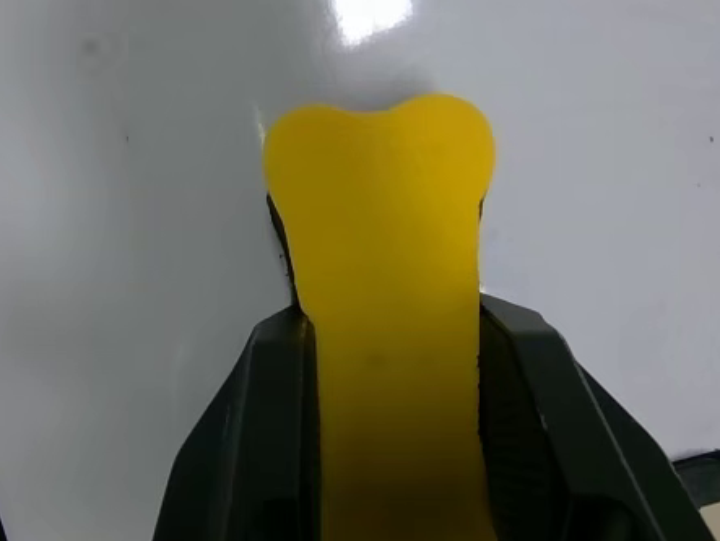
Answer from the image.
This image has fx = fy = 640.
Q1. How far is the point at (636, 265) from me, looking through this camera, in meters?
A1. 0.117 meters

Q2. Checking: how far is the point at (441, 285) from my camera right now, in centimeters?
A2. 8.7 centimeters

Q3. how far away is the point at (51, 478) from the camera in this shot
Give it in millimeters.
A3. 118 millimeters

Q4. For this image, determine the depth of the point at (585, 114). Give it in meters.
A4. 0.115 meters

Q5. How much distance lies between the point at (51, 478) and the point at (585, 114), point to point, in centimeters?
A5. 11.9 centimeters

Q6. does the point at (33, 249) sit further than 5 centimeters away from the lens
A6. Yes

